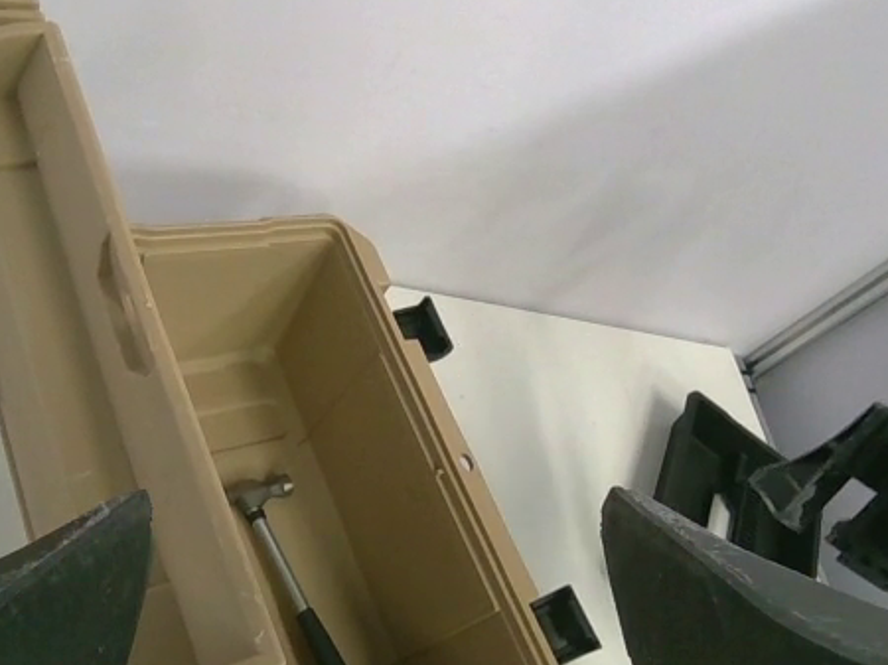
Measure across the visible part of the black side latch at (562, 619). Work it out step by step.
True size ≈ 4.7 cm
Edge pixels: (549, 593), (580, 655)
Size in the image = √((580 - 549)² + (655 - 593)²) = 69 px
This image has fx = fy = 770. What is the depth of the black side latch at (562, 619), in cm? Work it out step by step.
Depth = focal length · true size / size in the image = 770 · 4.7 / 69 = 52.4 cm
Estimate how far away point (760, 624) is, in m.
0.086
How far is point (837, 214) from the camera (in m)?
0.808
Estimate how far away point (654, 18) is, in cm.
56.7
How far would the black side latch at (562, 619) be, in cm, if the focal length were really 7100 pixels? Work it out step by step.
Depth = focal length · true size / size in the image = 7100 · 4.7 / 69 = 483.6 cm
